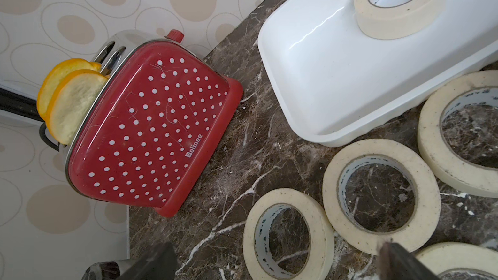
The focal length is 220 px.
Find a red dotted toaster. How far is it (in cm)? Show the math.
Position in the image: (150, 132)
Opposite edges: (106, 201), (183, 47)
Size in the image = √((183 − 106)² + (201 − 47)²) = 172 px
Real size ≈ 24.0 cm
Depth = focal length × real size ÷ size in the image = 220 × 24.0 ÷ 172 = 30.7 cm
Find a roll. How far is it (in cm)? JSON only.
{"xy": [376, 151], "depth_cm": 24.6}
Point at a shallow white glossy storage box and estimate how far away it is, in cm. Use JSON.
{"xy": [346, 79], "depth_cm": 33.4}
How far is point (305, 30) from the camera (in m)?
0.391
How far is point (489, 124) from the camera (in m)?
0.233
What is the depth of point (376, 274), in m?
0.238
